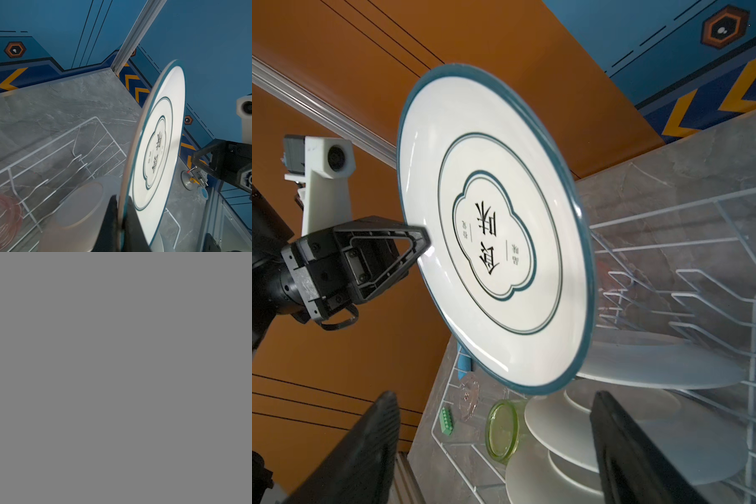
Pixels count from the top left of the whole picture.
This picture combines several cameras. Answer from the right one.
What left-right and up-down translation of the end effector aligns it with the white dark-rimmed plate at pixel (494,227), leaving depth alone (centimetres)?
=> Left by 0.1 centimeters / up by 1.6 centimeters.
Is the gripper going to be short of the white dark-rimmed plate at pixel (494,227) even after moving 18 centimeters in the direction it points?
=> No.
